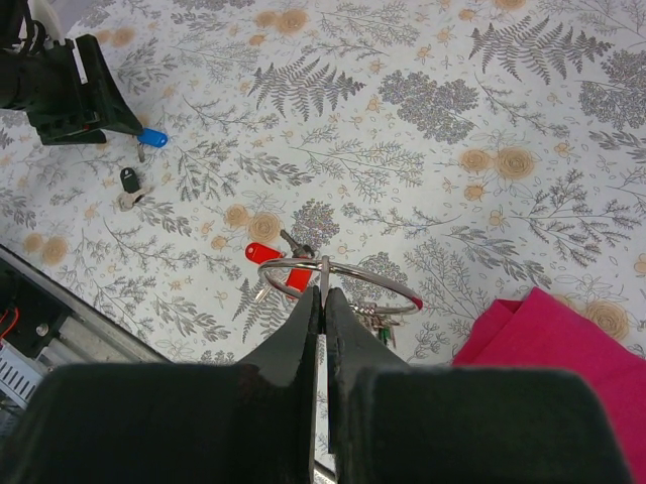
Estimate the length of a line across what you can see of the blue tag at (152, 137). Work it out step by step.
Physical span ≈ 3.4 cm
Edge pixels: (141, 134), (166, 142)
Apparent span = sqrt((166 - 141)^2 + (142 - 134)^2) = 26 px
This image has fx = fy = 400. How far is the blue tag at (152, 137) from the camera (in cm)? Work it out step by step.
Distance from the camera = focal length * physical span / apparent span = 400 * 3.4 / 26 = 52.3 cm
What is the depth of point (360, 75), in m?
0.505
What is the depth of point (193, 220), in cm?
48.7
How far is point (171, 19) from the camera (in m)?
0.609
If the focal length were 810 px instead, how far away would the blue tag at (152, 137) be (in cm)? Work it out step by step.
Distance from the camera = focal length * physical span / apparent span = 810 * 3.4 / 26 = 105.9 cm
